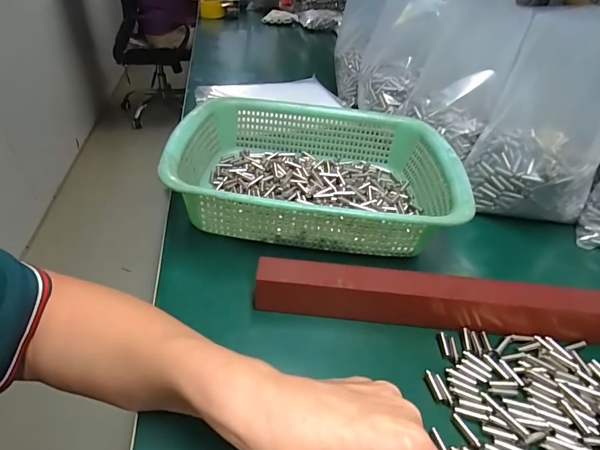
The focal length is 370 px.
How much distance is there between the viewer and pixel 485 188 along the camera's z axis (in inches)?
17.45

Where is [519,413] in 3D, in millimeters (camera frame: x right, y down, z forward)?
(147, 126, 271)

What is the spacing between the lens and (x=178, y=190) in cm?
31.1

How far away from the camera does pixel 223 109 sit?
18.23 inches

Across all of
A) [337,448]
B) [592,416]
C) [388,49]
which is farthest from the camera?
[388,49]

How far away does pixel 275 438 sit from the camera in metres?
0.184

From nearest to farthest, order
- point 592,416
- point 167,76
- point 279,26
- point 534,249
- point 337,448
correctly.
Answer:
point 337,448, point 592,416, point 534,249, point 279,26, point 167,76

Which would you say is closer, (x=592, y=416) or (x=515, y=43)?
(x=592, y=416)

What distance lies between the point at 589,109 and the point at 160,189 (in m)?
1.785

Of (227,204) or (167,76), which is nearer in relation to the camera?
(227,204)

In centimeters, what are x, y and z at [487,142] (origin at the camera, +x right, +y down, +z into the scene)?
(21.7, -9.9, 44.2)

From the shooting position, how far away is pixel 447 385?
281 mm

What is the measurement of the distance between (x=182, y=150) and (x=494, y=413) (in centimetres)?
34.2

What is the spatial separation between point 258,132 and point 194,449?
0.373 metres

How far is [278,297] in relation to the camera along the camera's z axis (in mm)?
305

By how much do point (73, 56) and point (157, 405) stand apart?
9.042 feet

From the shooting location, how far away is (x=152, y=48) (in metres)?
2.003

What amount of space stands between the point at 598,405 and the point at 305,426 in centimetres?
22.2

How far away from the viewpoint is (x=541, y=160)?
0.410 m

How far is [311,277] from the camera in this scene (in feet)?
0.987

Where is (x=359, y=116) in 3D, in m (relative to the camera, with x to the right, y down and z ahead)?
(0.077, -0.143, 0.481)

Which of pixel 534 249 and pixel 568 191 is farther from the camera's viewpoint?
pixel 534 249

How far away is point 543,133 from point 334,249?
0.979 ft
